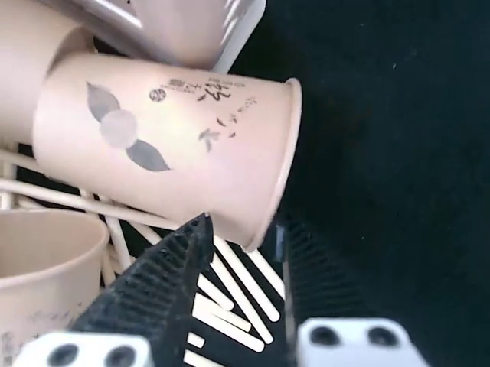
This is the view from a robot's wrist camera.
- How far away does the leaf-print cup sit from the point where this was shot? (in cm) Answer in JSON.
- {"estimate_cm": 13.0}
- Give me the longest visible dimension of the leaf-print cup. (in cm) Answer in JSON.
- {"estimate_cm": 9.7}
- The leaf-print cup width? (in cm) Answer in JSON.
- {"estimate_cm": 6.2}
